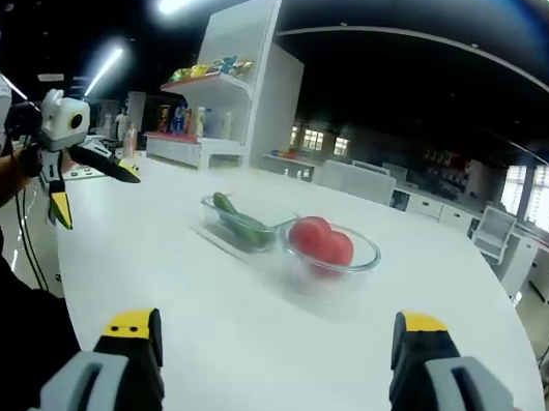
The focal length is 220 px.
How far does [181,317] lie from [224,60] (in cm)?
129.9

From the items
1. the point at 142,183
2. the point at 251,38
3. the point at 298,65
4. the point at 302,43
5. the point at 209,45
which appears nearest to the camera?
the point at 142,183

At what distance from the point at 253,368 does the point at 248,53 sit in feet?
5.192

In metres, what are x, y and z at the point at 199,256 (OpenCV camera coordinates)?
(-0.128, 0.086, 0.349)

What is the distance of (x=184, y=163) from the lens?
1177 mm

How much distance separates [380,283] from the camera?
1.140 ft

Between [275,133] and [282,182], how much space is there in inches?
102.67

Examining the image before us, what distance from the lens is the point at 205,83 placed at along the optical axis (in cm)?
110.4

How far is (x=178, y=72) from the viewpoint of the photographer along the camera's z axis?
125.9 centimetres

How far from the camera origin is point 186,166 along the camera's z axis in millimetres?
1146

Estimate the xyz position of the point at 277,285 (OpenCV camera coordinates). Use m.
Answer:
(0.004, 0.119, 0.311)

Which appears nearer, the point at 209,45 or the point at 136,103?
the point at 209,45

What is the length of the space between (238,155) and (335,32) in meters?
2.816

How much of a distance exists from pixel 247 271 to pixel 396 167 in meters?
3.627

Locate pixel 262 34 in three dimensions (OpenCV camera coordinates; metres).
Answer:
(-0.083, -1.138, 1.124)

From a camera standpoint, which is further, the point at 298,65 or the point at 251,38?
the point at 298,65

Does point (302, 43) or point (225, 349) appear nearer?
point (225, 349)

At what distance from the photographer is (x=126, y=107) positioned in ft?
15.894

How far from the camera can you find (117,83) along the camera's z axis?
411.0 cm

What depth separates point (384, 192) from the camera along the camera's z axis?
1073 mm

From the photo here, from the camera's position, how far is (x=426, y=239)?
61.3 centimetres

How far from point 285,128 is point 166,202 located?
3.431 metres

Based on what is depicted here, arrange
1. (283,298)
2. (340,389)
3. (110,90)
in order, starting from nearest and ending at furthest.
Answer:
(340,389) → (283,298) → (110,90)
